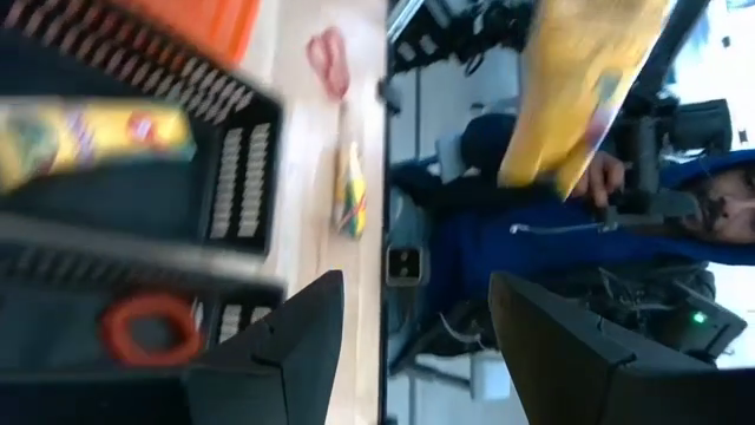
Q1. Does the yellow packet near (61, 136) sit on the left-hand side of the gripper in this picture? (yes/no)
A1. yes

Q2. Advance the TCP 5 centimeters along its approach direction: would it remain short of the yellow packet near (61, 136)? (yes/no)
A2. yes

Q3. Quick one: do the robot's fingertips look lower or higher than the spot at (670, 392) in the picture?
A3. higher

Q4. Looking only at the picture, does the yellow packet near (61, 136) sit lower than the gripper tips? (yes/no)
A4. no

